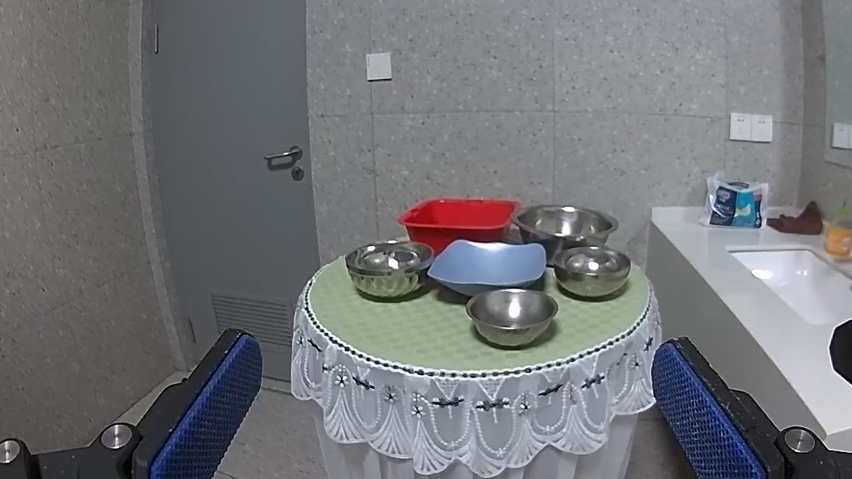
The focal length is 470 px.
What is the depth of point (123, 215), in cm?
169.6
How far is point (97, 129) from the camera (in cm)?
153.0
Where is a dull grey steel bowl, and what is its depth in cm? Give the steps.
Pixel: (510, 317)
Edges: (470, 318), (553, 318)
Size in pixels = 553 − 470 = 83 px
Actual size ≈ 11.2 cm
Distance = focal length × actual size ÷ size in pixels = 470 × 11.2 ÷ 83 = 63.4 cm
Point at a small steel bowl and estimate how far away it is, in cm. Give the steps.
Pixel: (384, 270)
Edges: (350, 277), (431, 261)
Size in pixels = √((431 − 350)² + (277 − 261)²) = 83 px
Actual size ≈ 13.3 cm
Distance = focal length × actual size ÷ size in pixels = 470 × 13.3 ÷ 83 = 75.3 cm
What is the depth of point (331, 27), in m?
1.520
